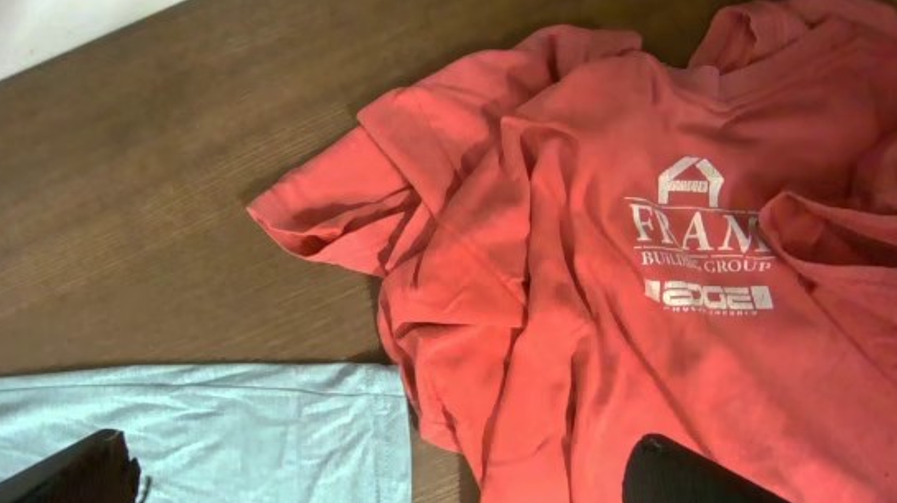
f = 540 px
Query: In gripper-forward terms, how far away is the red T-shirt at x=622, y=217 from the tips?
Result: 21.8 cm
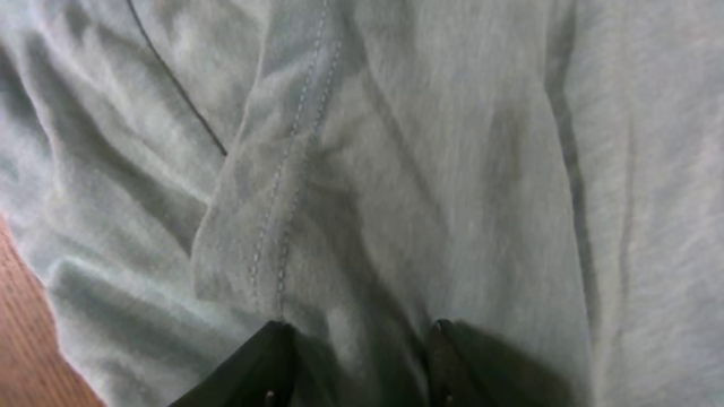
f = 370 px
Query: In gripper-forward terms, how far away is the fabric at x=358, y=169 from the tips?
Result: 2.6 cm
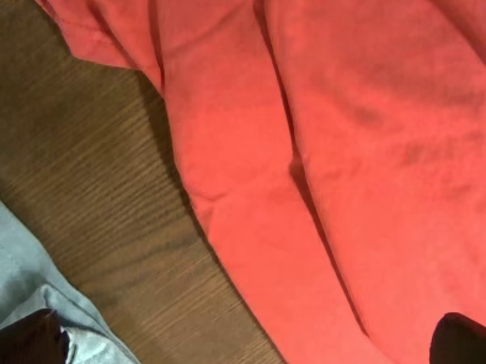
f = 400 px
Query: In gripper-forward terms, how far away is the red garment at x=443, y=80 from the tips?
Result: 13.7 cm
